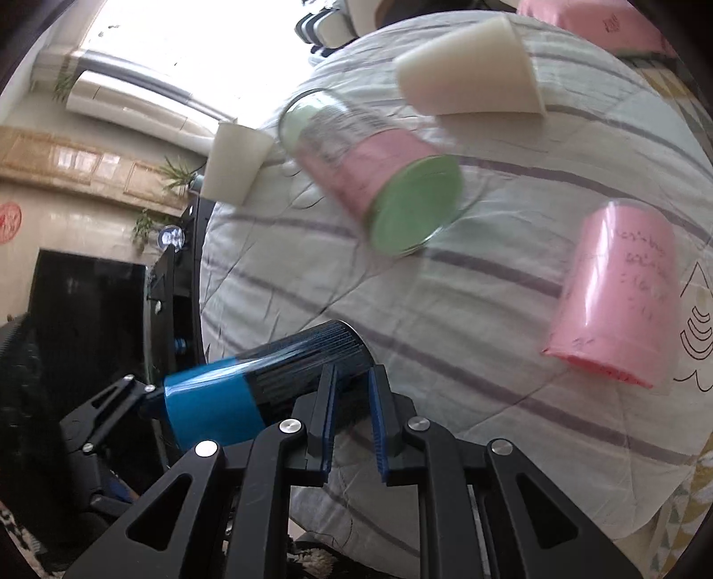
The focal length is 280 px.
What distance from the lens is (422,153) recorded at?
10.9cm

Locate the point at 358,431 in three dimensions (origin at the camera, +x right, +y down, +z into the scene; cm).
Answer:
(0.5, 8.6, 17.3)

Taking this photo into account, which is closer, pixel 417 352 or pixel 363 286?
pixel 417 352

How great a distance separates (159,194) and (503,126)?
2.367 meters

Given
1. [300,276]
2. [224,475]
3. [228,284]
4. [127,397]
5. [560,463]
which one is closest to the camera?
[224,475]

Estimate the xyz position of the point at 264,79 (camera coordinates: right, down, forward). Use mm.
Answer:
(-833, -2162, 1865)

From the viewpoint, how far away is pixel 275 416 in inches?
4.43

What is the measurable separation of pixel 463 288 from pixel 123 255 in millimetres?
2182

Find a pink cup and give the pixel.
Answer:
[620,294]

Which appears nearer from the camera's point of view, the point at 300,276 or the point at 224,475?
the point at 224,475

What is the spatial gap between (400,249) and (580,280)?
3.89 inches

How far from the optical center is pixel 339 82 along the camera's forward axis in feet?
0.740

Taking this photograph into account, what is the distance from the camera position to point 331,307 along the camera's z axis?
198 millimetres

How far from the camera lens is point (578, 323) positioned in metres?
0.072

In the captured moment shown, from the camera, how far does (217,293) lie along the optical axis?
297mm

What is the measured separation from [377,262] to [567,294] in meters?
0.120

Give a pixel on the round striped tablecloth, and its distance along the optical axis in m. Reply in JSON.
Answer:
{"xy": [446, 334], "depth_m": 0.149}

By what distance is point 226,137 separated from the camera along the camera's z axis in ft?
0.736

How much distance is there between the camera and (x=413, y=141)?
114mm
